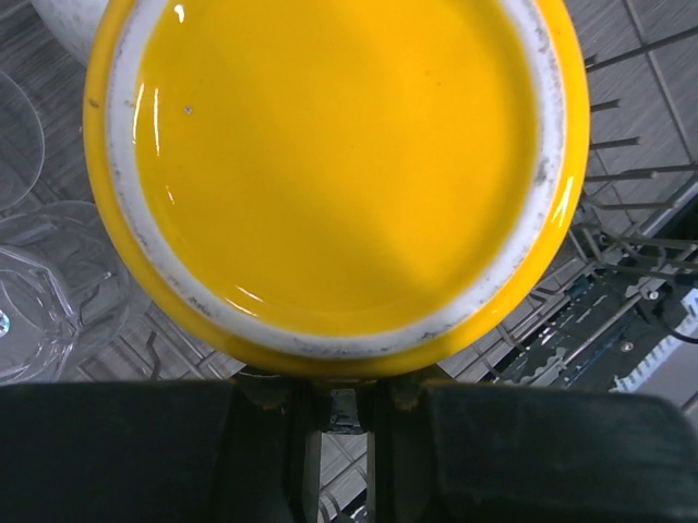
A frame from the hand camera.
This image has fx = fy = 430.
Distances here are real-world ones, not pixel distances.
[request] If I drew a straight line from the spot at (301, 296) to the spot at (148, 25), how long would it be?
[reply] 5cm.
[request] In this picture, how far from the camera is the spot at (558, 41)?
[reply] 6cm.
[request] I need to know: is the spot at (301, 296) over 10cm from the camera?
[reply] No.
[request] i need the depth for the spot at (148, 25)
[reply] 6cm.
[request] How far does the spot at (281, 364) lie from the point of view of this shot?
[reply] 7cm.
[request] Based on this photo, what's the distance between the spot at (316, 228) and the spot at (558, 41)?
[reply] 5cm.
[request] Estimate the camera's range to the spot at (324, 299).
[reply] 7cm.
